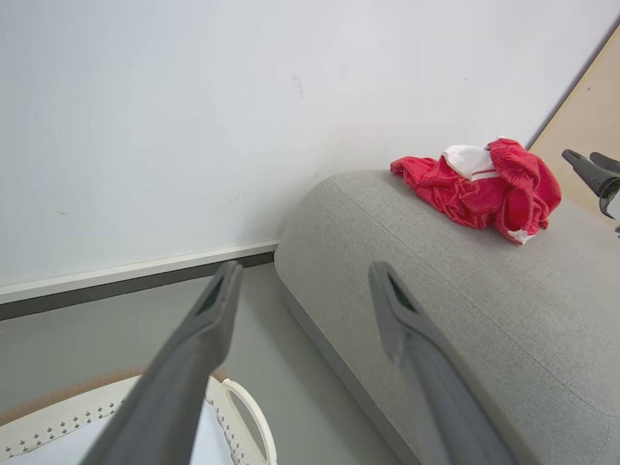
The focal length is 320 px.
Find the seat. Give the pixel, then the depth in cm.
column 497, row 290, 41.0 centimeters
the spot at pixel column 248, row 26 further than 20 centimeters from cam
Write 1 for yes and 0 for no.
1
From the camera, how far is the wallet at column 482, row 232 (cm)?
No wallet in view
